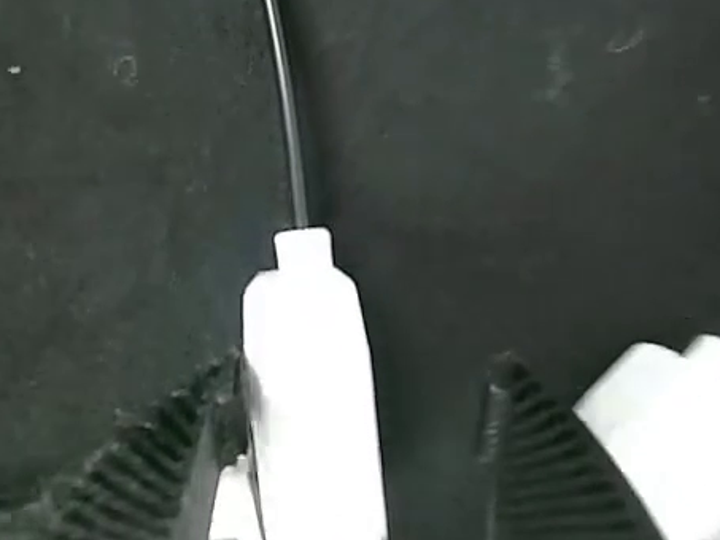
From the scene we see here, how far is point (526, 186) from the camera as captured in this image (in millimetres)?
142

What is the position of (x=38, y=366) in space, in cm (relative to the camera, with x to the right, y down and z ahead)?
(-6.1, 1.8, 13.4)

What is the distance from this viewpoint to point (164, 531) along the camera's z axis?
0.088 metres

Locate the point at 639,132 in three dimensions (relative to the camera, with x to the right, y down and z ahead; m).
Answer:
(0.053, -0.026, 0.143)

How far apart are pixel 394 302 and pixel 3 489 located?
0.280ft

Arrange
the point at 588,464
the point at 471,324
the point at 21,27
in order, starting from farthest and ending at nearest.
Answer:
the point at 471,324 > the point at 21,27 > the point at 588,464

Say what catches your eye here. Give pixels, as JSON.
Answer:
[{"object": "white socket block", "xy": [315, 407]}]

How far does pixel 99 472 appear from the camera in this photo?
9.6cm

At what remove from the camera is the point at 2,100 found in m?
0.124

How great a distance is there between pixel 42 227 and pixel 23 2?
39 mm

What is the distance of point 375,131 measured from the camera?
135 mm

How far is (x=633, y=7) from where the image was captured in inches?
5.43

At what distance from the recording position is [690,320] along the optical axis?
6.00 inches

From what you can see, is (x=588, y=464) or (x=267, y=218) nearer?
(x=588, y=464)

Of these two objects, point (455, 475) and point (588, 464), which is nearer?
point (588, 464)

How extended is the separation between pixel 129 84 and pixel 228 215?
2.9 cm

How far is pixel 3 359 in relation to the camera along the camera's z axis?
0.133 m

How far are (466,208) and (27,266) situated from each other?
0.083 meters
